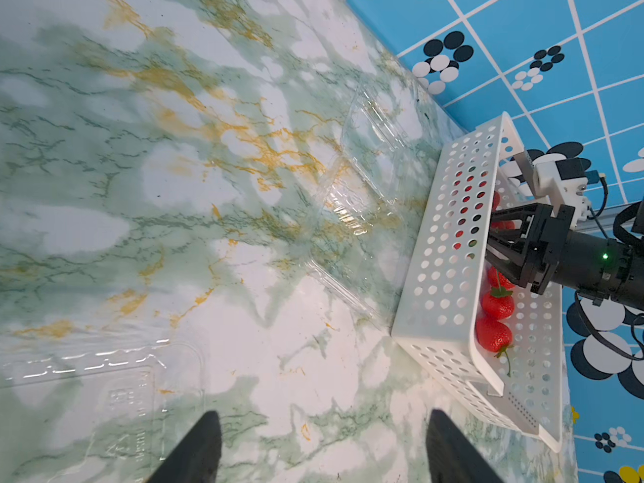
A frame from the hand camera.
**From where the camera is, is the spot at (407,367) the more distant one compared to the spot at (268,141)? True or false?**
True.

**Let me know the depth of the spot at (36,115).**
Maybe 0.162 m.

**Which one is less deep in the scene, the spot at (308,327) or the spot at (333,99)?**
The spot at (308,327) is closer to the camera.

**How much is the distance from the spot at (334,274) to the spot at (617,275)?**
I'd say 0.274 m.

